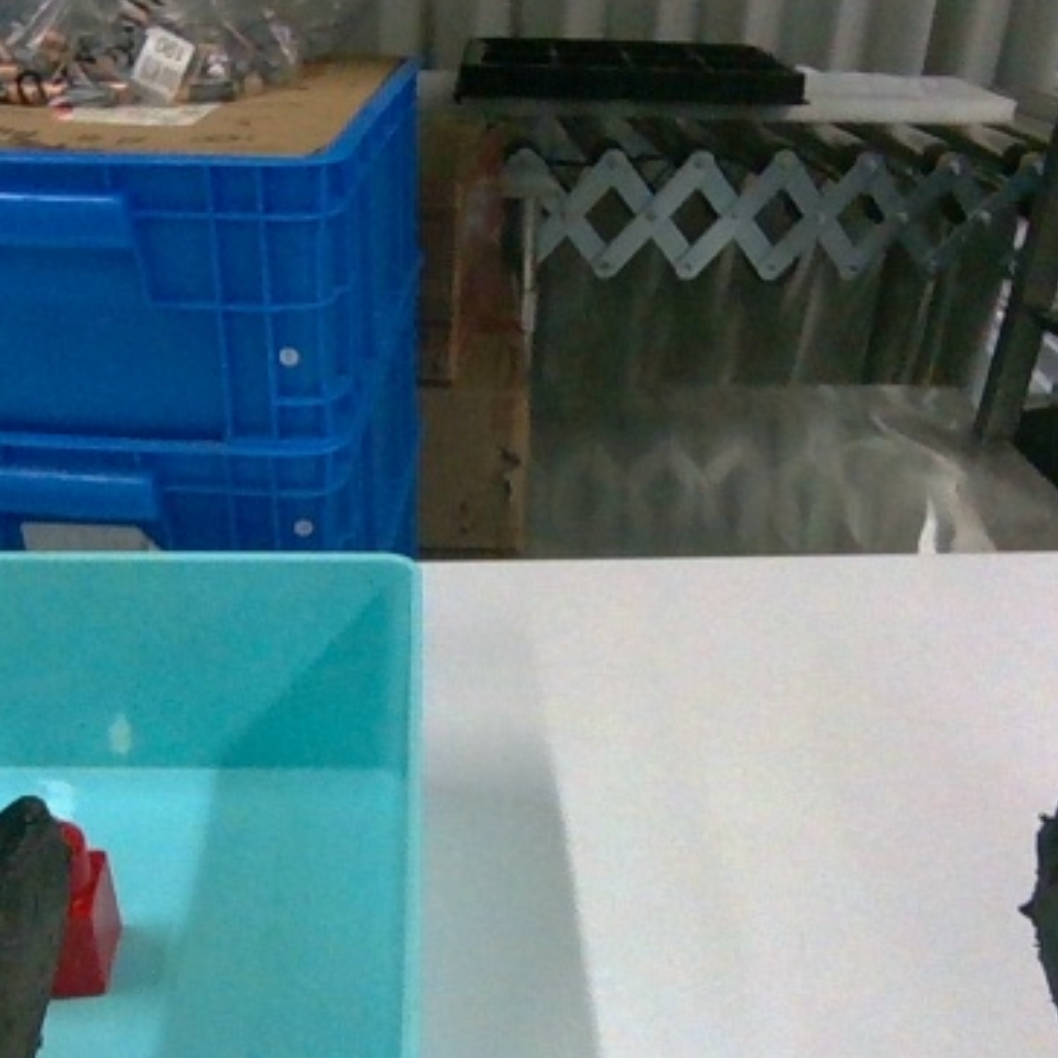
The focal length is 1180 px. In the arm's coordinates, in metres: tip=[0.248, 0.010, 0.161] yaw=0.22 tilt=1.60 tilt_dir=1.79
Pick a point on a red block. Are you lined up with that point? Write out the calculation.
Red block: pixel (91, 928)
Going straight down, the gripper lands: below the picture
Gap right in the picture ≈ -0.120 m
Gap up in the picture ≈ 0.194 m
Picture right, in the arm's axes = (cos(yaw), sin(yaw)) = (cos(0.22), sin(0.22)) = (0.976, 0.218)
Picture up, in the arm's axes = (-sin(yaw), cos(yaw)) = (-0.218, 0.976)
Move = gap right × picture right + gap up × picture up = -0.120 × (0.976, 0.218) + 0.194 × (-0.218, 0.976) = (-0.159, 0.163) m
Target = tip + move = (0.248, 0.010) + (-0.159, 0.163) = (0.089, 0.173) m
Length of the move = √((-0.159)² + 0.163²) = 0.228 m
Lined up (within 0.02 m)? 0.228 ≥ 0.02, so no
